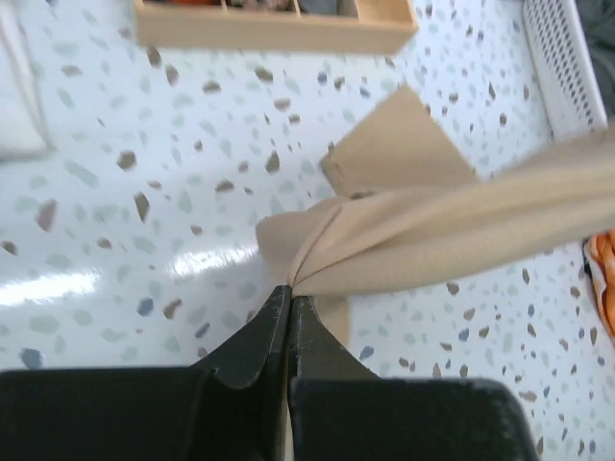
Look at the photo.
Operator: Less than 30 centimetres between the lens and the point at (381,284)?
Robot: yes
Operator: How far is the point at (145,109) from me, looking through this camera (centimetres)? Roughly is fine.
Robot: 36 centimetres
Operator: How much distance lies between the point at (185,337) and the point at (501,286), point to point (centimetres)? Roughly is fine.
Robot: 39 centimetres
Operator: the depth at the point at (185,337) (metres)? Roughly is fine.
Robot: 0.33 metres
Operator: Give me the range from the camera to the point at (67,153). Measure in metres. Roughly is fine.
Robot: 0.33 metres
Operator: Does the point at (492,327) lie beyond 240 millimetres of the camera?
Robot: yes
